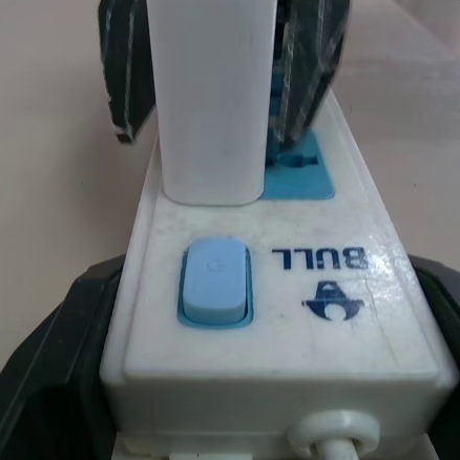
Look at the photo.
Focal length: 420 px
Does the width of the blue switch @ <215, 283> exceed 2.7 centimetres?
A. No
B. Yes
A
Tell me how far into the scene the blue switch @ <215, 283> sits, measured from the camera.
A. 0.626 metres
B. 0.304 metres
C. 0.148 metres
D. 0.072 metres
D
